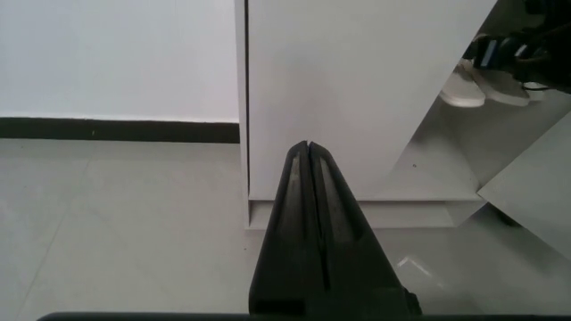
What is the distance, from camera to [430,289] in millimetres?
546

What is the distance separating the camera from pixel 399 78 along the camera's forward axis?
309 millimetres

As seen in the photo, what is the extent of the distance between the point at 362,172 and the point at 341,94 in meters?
0.157

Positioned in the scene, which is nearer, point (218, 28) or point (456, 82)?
point (456, 82)

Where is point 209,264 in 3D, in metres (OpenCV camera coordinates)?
(-0.134, 0.184, 0.530)

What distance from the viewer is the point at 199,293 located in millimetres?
499

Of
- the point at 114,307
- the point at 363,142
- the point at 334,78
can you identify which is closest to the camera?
the point at 334,78

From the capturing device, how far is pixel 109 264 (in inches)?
20.17

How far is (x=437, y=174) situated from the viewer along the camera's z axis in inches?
21.15

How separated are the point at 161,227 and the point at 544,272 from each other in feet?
2.585

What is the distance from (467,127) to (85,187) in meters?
0.779

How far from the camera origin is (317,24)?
26.0 cm

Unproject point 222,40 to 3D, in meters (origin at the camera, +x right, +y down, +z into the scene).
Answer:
(-0.105, -0.219, 0.511)

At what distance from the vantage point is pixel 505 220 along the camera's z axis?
65.0cm

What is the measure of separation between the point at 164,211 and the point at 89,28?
0.351m

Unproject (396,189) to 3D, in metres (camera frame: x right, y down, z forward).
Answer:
(0.204, 0.045, 0.513)

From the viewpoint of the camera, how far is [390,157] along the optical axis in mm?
414

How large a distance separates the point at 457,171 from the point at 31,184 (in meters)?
0.847

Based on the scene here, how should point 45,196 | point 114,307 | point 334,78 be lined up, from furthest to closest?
point 45,196, point 114,307, point 334,78

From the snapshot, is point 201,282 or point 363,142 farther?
point 201,282

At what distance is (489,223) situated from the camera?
0.641 m

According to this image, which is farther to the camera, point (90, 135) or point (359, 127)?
point (90, 135)

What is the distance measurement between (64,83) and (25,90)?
8.3cm
